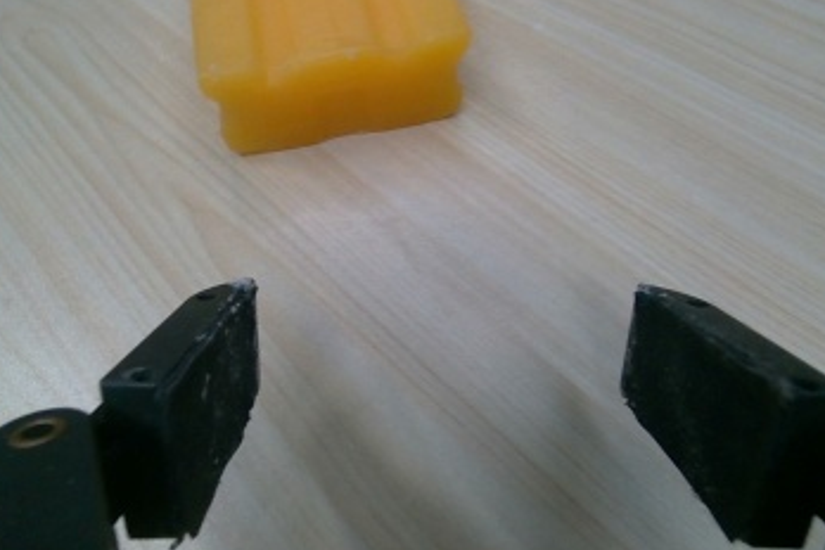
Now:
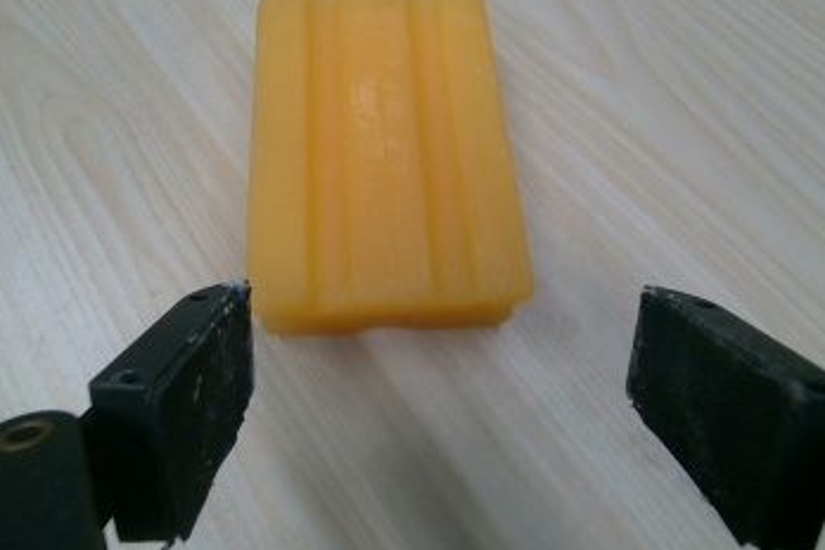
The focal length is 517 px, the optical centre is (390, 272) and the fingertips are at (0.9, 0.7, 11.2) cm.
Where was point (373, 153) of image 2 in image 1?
out of view
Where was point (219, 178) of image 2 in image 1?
[171, 51]
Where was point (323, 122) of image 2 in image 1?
out of view
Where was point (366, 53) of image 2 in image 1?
out of view
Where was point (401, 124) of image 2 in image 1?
out of view
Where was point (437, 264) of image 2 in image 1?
[372, 16]
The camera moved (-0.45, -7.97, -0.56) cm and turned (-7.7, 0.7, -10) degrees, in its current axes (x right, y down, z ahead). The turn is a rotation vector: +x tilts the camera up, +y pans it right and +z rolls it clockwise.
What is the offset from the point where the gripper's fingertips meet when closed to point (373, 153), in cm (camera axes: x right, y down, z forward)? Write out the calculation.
In image 1: out of view, so can't triangulate
Estimated depth ≈ 14.0 cm
Right of the camera = (x - centre x) * depth / focal length = (373 - 390) * 14.0 / 517 = -0.5 cm
Down from the camera = (y - centre y) * depth / focal length = (153 - 272) * 14.0 / 517 = -3.2 cm
Offset = (right, down, depth) - fingertips = (-0.5, -3.2, 14.0) - (0.9, 0.7, 11.2) = (-1.4, -3.9, 2.8) cm
Between the fingers? no
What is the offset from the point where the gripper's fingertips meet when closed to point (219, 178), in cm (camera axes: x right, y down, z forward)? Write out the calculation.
In image 1: (171, 51)
Lens distortion: small
Without the rotation = (171, 51) rotated by (7.7, -0.7, 10) degrees = (198, -77)
Shift in y = -77 - 178 = -255 px
Pixels from centre = -77 - 272 = -349 px
Depth = (focal length * move down - pixels from centre * move ahead) / shift = (517 * (-7.97) - (-349) * (-0.56)) / (-255) = (-4120.49 - 195.44) / (-255) = -4315.93 / (-255) = 16.9 cm
Right of the camera = (x - centre x) * depth / focal length = (219 - 390) * 16.9 / 517 = -5.6 cm
Down from the camera = (y - centre y) * depth / focal length = (178 - 272) * 16.9 / 517 = -3.1 cm
Offset = (right, down, depth) - fingertips = (-5.6, -3.1, 16.9) - (0.9, 0.7, 11.2) = (-6.5, -3.8, 5.7) cm
Between the fingers? no
